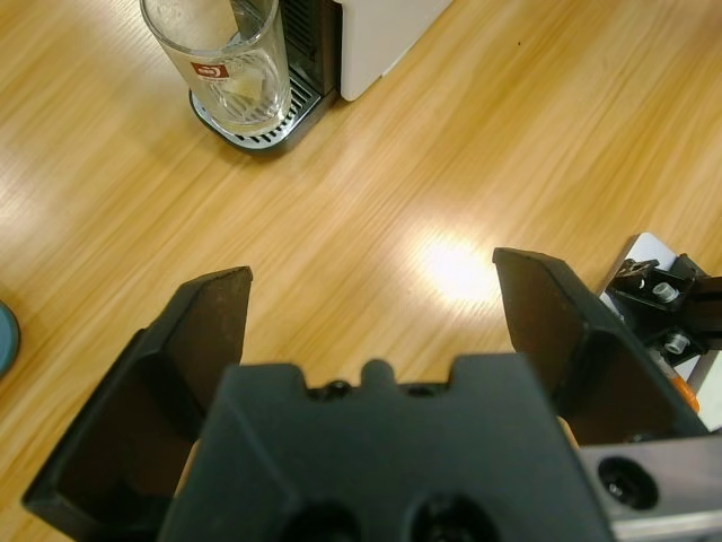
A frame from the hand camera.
Q1. The drip tray at pixel (296, 116) is how far from the camera? Answer in a sentence.
A1. Looking through the camera, the drip tray at pixel (296, 116) is about 25.7 centimeters away.

Q2. Give me the depth of the spot at (570, 140). Answer in a sentence.
A2. Along the camera's viewing axis, the spot at (570, 140) is 31.3 centimeters out.

Q3. Quick one: depth of the spot at (698, 456)? Answer in a sentence.
A3. Relative to the camera, the spot at (698, 456) sits at a depth of 4.7 centimeters.

Q4. Which is the more faraway one, the spot at (208, 133) or the spot at (344, 37)? Answer in a sentence.
A4. When the spot at (208, 133) and the spot at (344, 37) are compared by camera distance, the farther is the spot at (208, 133).

Q5. Give the depth of the spot at (341, 119) relative to the camera. Answer in a sentence.
A5. Measured from the camera, the spot at (341, 119) is 28.9 centimeters away.

Q6. the depth at the spot at (430, 219)? Answer in a sentence.
A6. The spot at (430, 219) sits 28.9 centimeters from the camera.

